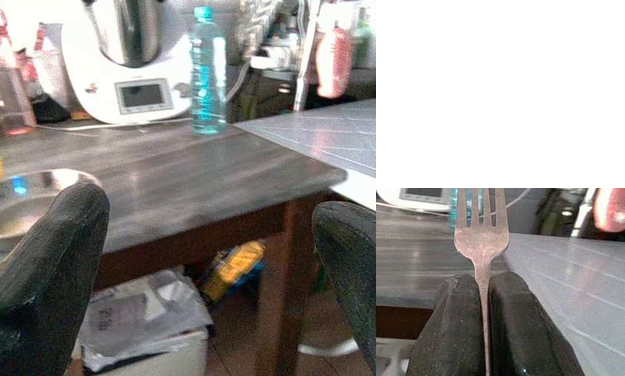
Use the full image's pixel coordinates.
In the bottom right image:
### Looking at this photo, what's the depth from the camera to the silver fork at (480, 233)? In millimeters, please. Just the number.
125

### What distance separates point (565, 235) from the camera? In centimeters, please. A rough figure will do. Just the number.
77

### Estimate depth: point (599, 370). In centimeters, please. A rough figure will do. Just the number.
29

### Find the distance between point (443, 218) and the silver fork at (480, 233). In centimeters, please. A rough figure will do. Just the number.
61

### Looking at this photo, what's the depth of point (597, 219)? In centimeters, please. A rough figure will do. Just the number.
66

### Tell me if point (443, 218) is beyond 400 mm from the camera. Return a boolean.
true

